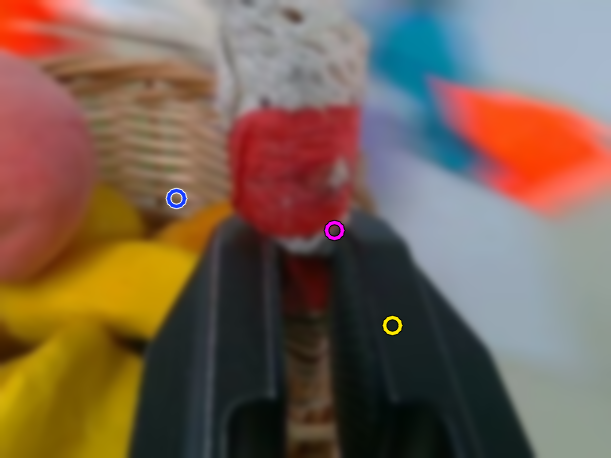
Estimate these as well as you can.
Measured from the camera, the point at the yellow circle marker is 68 mm away.
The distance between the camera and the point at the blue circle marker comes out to 261 mm.
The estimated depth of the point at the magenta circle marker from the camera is 78 mm.
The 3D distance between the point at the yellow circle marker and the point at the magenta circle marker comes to 16 mm.
